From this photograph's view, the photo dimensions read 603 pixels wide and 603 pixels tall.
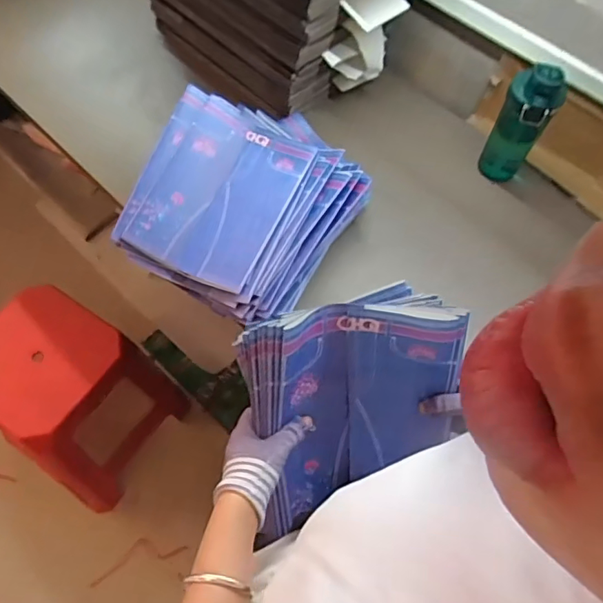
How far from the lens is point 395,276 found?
0.865 metres

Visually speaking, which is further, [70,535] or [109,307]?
[109,307]

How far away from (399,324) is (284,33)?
589 mm

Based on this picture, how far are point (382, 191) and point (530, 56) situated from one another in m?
0.347

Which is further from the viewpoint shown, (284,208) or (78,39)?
(78,39)

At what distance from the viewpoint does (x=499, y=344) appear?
0.316 feet

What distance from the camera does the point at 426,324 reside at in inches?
20.75

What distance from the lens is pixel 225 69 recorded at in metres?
1.040

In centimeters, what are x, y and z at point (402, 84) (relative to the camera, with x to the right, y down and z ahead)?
(20.9, -44.7, 107.8)

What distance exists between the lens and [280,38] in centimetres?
88.4

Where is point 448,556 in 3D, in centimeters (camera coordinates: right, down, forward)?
(6.1, 10.5, 21.6)

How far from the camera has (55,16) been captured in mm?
1201

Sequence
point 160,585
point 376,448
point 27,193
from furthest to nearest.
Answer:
1. point 27,193
2. point 160,585
3. point 376,448

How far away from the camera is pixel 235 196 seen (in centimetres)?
83.0

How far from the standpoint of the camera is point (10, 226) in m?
1.970

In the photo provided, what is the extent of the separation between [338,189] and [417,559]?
2.196ft

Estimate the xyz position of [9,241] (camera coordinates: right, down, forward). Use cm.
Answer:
(-109.1, -22.4, 196.1)

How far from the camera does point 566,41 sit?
0.823m

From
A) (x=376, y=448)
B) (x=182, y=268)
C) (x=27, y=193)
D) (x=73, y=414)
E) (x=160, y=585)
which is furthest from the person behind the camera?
(x=27, y=193)

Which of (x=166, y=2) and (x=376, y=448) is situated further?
(x=166, y=2)

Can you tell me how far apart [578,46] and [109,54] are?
3.004ft

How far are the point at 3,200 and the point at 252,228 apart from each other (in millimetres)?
1591

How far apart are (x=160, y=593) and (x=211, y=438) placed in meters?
0.398
